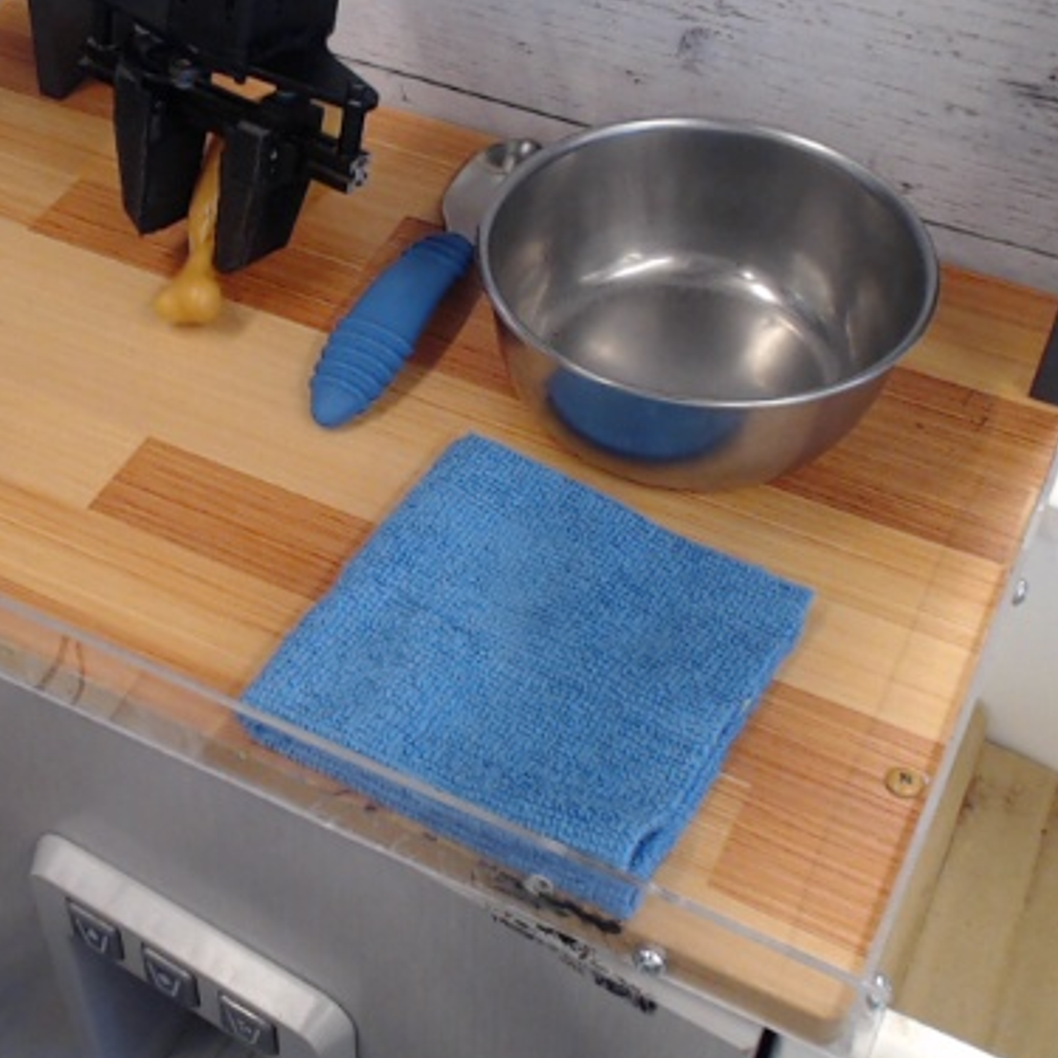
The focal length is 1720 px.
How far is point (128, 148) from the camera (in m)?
0.51
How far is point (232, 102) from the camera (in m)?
0.49
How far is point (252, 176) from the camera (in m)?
0.48
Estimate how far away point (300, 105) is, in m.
0.48
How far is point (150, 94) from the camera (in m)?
0.49
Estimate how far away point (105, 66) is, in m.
0.51
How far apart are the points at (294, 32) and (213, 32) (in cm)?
2.7
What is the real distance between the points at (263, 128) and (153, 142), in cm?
4.7
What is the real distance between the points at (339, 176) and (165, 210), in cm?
7.4
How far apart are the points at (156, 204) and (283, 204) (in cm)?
4.0
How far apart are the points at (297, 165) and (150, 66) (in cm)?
5.4
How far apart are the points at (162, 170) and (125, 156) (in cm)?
1.3
